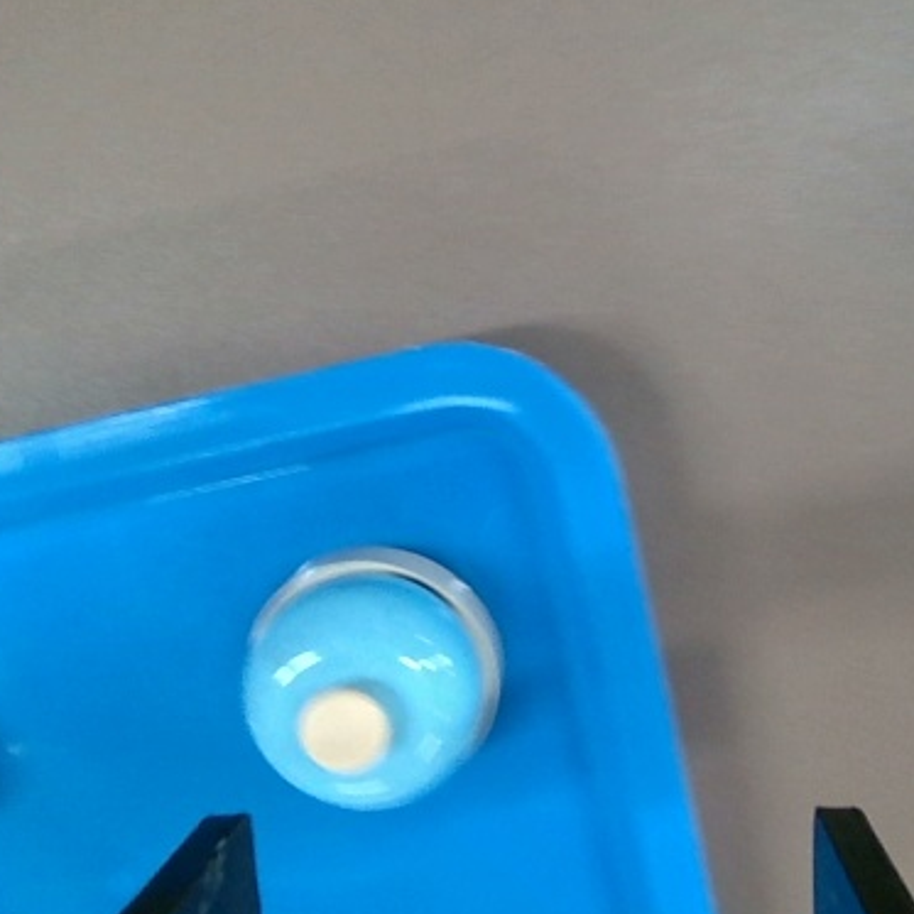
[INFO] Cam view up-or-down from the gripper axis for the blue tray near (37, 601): up
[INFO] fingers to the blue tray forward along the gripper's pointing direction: 9.2 cm
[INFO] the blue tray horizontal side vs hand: left
